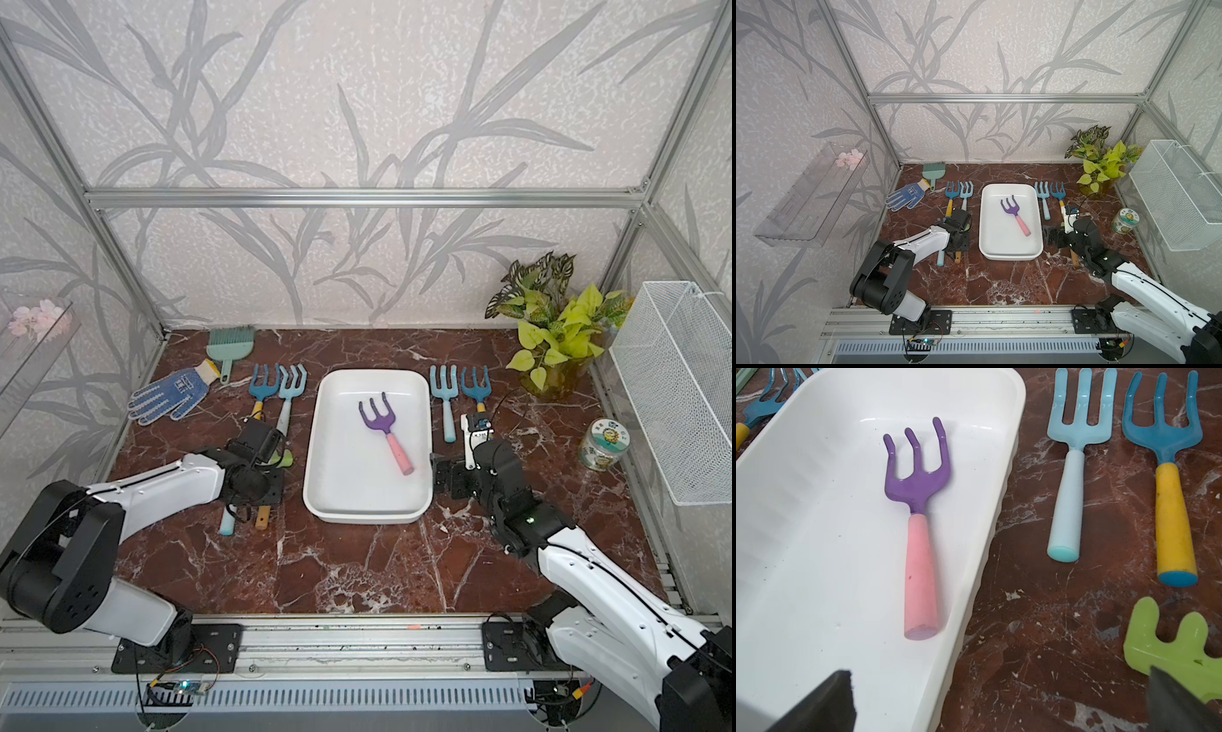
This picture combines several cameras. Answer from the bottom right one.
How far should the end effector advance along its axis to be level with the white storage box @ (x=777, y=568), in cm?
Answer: 17.4 cm.
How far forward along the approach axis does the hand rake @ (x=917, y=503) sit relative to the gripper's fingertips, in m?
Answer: 0.199 m.
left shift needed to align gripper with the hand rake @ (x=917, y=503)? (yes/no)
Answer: Yes.
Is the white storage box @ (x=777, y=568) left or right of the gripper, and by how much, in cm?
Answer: Left by 21.8 cm.
